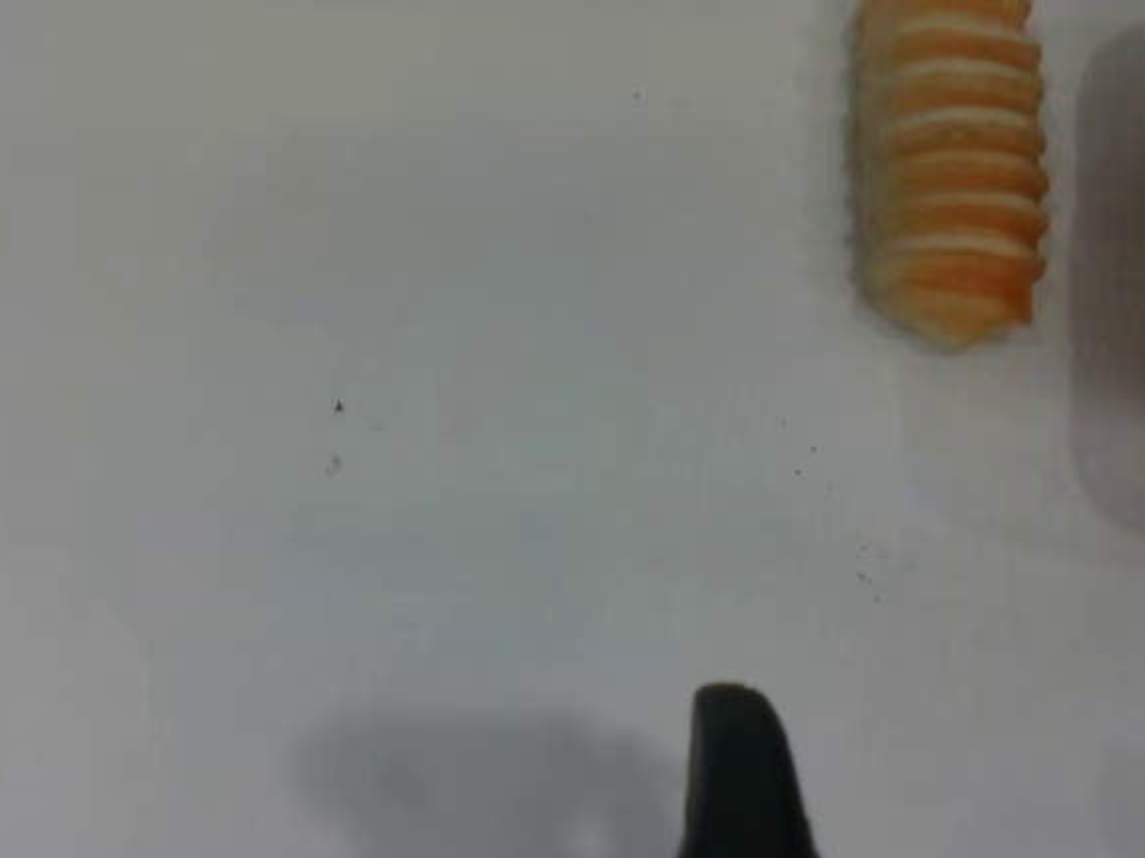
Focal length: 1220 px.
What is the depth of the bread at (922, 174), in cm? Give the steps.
True size ~ 6.8 cm
Edges: (850, 174), (1046, 174)
Size in the image = 1046 - 850 = 196 px
Depth = focal length * true size / size in the image = 1220 * 6.8 / 196 = 42.3 cm
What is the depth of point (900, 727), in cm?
41.7
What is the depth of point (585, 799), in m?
0.411
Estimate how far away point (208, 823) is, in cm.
41.0
